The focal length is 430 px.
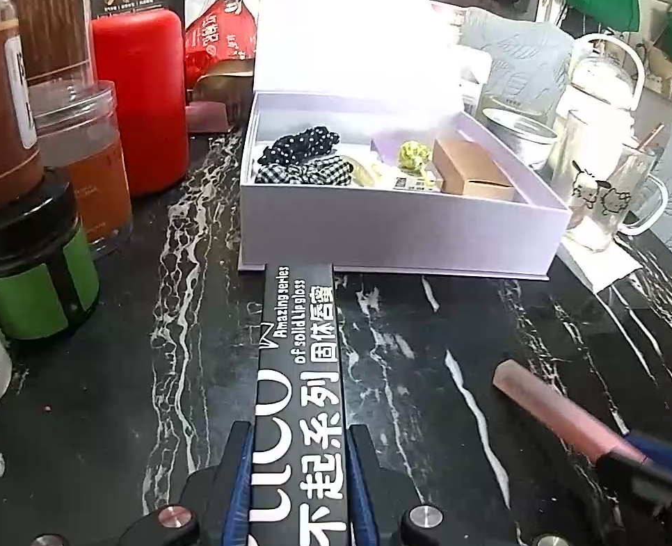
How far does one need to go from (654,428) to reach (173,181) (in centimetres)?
40.1

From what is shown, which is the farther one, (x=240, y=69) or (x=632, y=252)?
(x=240, y=69)

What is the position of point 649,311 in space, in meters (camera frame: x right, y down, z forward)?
(0.263, 0.023, 0.286)

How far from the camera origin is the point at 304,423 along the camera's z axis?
4.27 inches

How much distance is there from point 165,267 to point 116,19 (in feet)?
0.636

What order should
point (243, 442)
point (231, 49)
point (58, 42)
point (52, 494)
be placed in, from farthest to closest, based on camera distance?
point (231, 49) → point (58, 42) → point (52, 494) → point (243, 442)

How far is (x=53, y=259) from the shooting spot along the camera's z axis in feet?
0.591

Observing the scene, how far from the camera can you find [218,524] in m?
0.070

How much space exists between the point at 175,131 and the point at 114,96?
0.311 feet

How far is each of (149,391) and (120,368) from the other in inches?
0.93

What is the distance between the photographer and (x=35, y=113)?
0.623 ft

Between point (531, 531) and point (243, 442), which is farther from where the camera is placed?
point (531, 531)

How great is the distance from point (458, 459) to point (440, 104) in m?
0.368

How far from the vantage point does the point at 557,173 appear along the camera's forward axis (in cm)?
33.1

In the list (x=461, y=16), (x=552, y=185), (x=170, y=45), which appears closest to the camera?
(x=170, y=45)

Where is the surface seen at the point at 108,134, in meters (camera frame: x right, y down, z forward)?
(-0.139, -0.091, 0.230)

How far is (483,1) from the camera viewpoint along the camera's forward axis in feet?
7.117

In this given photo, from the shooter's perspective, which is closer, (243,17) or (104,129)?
(104,129)

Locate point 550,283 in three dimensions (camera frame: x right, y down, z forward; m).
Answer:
(0.162, 0.004, 0.293)

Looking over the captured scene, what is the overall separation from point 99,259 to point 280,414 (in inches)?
8.39

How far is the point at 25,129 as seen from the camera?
161mm

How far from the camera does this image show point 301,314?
13.7 centimetres

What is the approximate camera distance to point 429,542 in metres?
0.068
